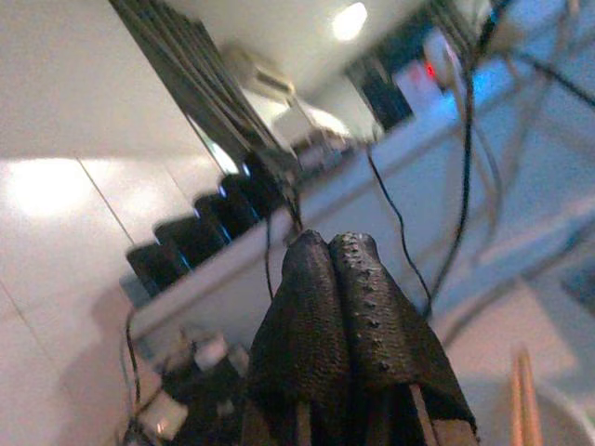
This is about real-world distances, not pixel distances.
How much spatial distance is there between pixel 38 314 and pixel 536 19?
0.782 m

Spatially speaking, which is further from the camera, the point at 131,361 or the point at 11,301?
the point at 131,361

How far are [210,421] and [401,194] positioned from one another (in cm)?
39.9

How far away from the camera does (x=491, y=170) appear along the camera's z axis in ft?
1.448

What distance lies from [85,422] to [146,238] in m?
0.402

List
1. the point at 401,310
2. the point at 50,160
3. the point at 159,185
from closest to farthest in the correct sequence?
1. the point at 401,310
2. the point at 50,160
3. the point at 159,185

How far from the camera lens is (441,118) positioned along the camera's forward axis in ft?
1.456

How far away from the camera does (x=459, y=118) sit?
0.434 meters

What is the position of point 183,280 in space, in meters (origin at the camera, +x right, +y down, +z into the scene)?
(-0.194, 0.099, 0.629)

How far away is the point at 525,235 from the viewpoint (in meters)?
0.456

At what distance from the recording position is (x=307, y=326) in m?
0.061

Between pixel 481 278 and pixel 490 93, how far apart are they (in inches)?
8.77

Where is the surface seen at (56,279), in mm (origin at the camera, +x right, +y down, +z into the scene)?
(-424, 102, 652)

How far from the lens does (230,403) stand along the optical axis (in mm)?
514

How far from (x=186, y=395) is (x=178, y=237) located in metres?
0.268

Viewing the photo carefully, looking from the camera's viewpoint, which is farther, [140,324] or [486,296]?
[140,324]

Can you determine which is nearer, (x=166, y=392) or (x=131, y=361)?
(x=166, y=392)

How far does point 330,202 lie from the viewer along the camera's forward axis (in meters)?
0.509

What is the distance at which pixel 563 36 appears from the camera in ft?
1.248

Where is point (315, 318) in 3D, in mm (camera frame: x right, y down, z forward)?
(3, 16, 62)

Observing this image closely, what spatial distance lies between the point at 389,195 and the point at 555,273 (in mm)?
204

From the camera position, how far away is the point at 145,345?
695 millimetres

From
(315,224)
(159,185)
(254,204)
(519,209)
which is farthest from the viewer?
(159,185)
